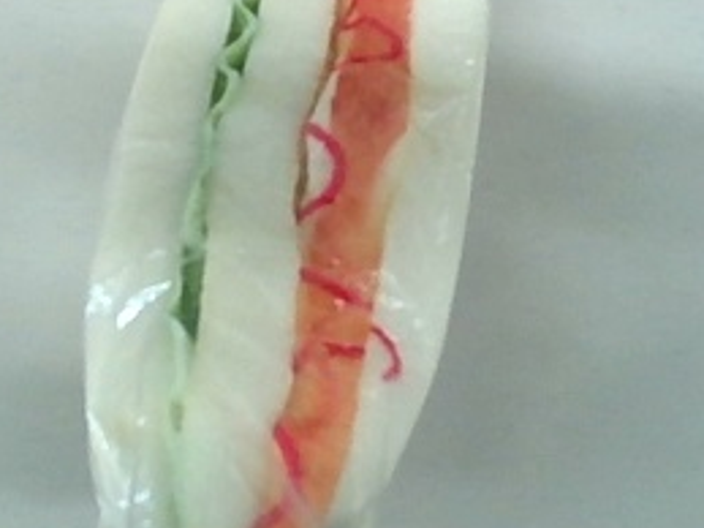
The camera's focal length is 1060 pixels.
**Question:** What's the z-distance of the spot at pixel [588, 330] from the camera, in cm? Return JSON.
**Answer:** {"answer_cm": 26}

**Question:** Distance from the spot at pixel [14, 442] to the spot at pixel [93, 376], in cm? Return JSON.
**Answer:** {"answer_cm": 15}

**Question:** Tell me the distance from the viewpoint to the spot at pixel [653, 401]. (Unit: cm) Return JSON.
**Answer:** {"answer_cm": 27}

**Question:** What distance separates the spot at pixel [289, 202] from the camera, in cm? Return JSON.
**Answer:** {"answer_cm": 13}

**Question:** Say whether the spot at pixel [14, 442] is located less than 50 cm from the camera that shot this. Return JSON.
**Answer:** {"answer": true}

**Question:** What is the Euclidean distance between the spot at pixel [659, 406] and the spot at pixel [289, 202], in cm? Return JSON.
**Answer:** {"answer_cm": 17}

